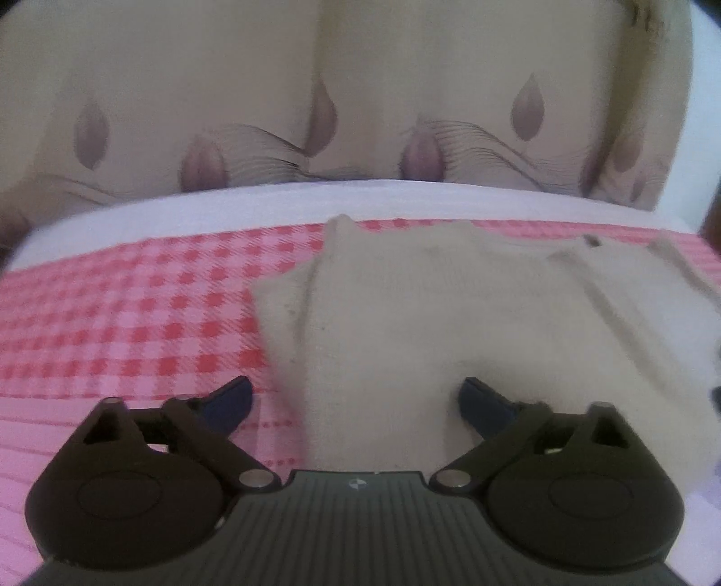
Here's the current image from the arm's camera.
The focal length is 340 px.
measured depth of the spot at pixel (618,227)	36.1 cm
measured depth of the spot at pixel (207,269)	23.0 cm
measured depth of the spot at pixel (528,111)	33.1 cm
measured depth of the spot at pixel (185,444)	6.6 cm
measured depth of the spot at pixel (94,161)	26.6 cm
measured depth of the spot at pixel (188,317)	19.3 cm
